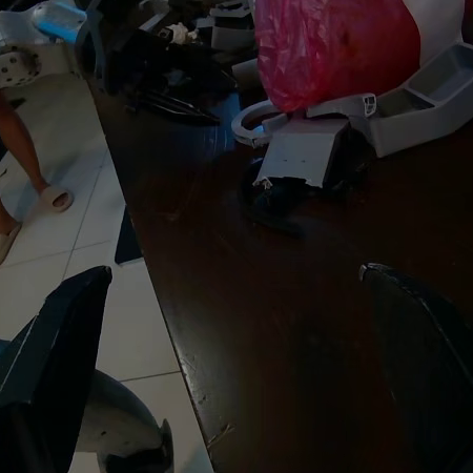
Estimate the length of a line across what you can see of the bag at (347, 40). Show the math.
True size ≈ 13.3 cm
Opposite edges: (258, 40), (420, 40)
Apparent size = 420 - 258 = 162 px
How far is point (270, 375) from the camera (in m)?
0.209
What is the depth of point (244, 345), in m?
0.227
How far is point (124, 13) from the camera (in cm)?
36.6
